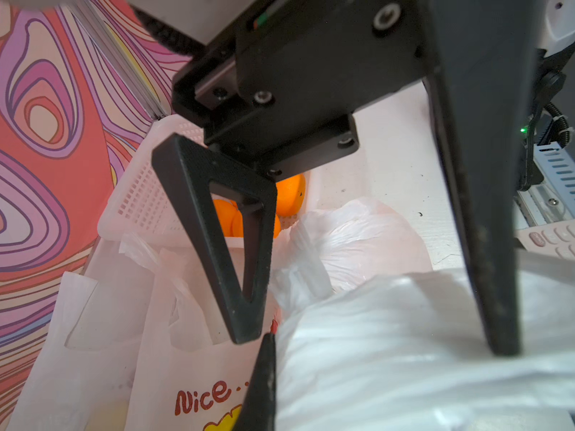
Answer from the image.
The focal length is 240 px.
What does the arm have to do, in the gripper's frame, to bring its fingertips to the printed plastic bag located at (77, 387)? (Unit: centimetres) Return JSON. Positive means right and down and forward. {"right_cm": -29.3, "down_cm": 29.2, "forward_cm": 14.8}
Fingertips: closer than 60 centimeters to the white basket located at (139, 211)? Return JSON. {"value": true}
